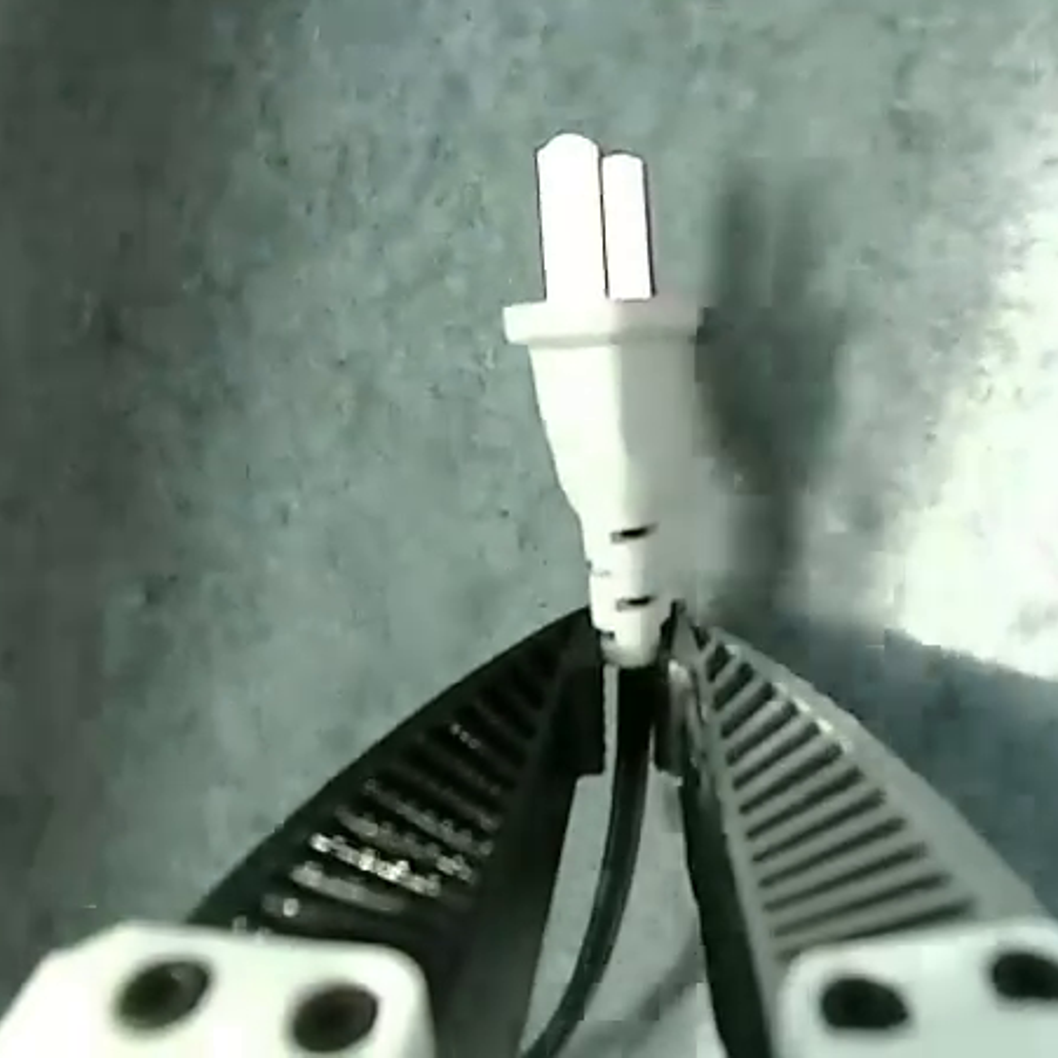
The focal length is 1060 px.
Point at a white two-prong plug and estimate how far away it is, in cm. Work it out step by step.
Position in the image: (608, 402)
Edge pixels: (540, 417), (695, 370)
Size in the image = √((695 - 540)² + (417 - 370)²) = 162 px
True size ≈ 1.8 cm
Depth = focal length · true size / size in the image = 1060 · 1.8 / 162 = 11.8 cm
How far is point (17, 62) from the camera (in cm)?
19.5
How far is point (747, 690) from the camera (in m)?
0.109
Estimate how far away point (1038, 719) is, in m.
0.111
